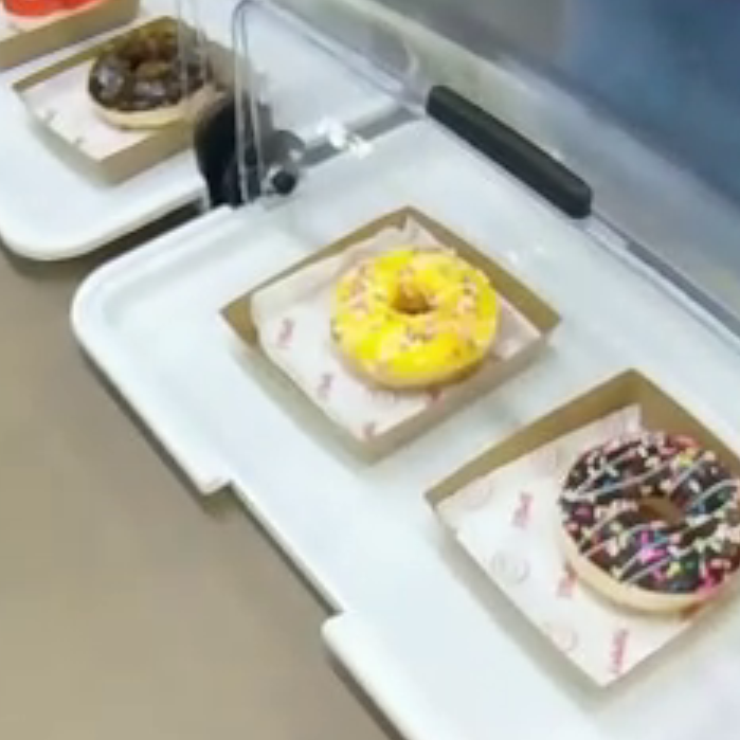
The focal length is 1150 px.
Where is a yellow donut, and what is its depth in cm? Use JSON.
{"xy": [414, 309], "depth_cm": 64.6}
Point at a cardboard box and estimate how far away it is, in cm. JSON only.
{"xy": [433, 404], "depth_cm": 60.4}
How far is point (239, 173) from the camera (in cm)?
67.8
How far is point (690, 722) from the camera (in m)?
0.488
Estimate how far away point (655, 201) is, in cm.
42.3
